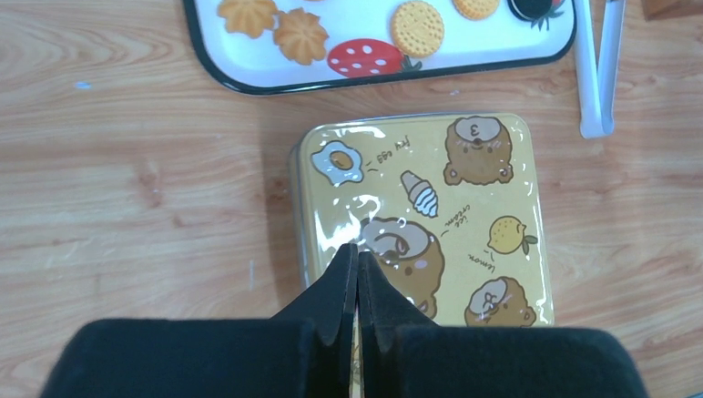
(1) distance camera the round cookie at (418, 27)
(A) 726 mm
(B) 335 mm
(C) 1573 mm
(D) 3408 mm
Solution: B
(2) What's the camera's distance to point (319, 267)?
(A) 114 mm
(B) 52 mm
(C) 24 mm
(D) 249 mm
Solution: D
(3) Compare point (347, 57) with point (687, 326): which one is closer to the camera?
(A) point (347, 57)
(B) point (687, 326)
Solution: A
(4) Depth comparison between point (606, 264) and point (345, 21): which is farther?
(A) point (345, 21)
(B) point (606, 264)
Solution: B
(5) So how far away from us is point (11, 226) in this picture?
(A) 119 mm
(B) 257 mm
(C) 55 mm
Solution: B
